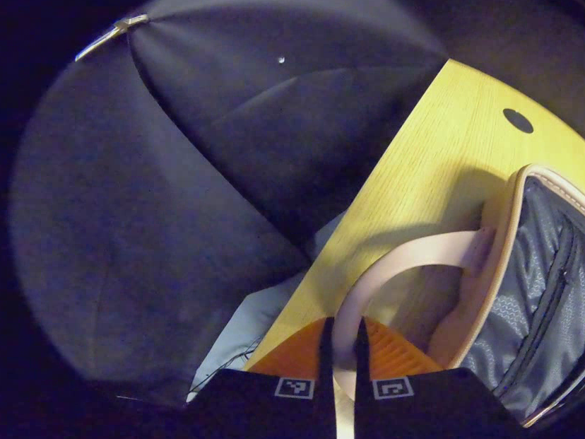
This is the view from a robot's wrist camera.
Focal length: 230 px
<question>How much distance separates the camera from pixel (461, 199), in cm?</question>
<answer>About 16.1 cm</answer>
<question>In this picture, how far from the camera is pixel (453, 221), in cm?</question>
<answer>About 15.6 cm</answer>
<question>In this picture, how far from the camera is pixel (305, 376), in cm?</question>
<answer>About 7.1 cm</answer>
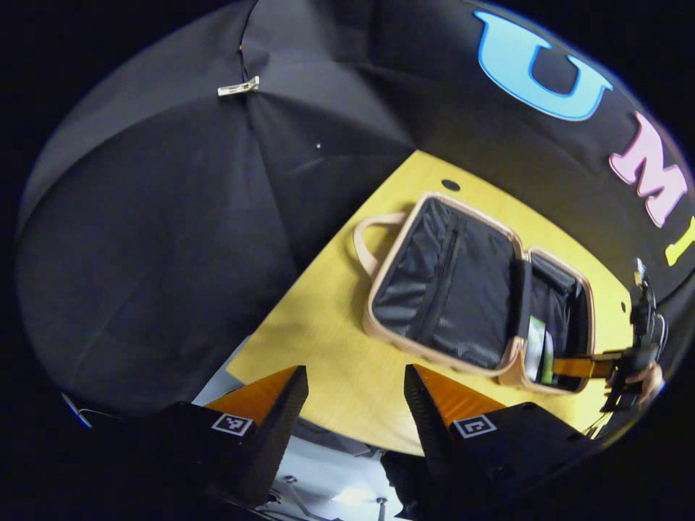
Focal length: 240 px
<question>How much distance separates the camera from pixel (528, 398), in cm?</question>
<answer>About 22.6 cm</answer>
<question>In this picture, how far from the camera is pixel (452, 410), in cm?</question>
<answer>About 7.3 cm</answer>
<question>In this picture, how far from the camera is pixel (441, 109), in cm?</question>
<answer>About 43.6 cm</answer>
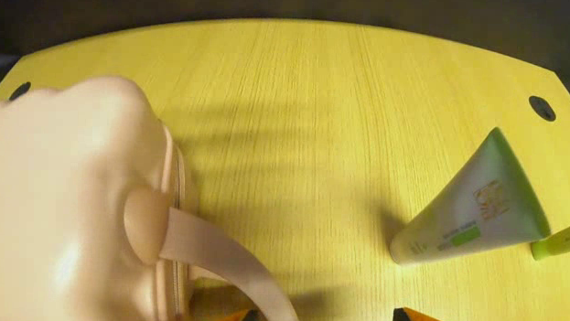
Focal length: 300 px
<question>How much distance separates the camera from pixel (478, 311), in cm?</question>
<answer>About 17.6 cm</answer>
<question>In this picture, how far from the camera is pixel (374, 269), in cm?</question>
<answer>About 20.2 cm</answer>
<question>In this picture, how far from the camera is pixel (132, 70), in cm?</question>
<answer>About 31.4 cm</answer>
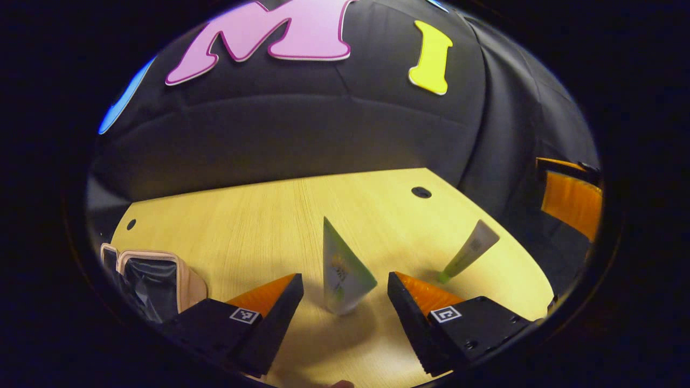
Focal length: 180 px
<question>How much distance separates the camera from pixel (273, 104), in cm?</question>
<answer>About 24.9 cm</answer>
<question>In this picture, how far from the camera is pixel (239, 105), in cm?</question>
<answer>About 22.7 cm</answer>
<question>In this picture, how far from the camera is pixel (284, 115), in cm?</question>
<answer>About 27.1 cm</answer>
